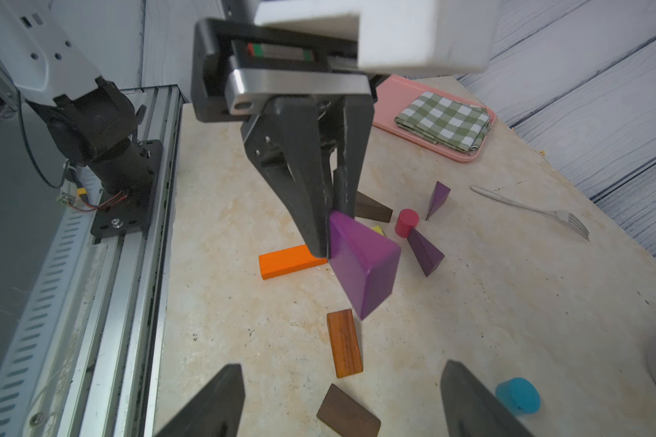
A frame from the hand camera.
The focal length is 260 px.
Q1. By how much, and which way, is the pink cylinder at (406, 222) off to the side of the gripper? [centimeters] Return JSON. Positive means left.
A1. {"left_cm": -8.5}

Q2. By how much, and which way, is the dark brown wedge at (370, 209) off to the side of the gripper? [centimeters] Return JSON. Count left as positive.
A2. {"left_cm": -3.5}

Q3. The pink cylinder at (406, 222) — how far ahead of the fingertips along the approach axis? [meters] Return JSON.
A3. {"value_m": 0.267}

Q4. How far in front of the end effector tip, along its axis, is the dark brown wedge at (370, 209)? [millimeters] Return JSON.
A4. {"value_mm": 298}

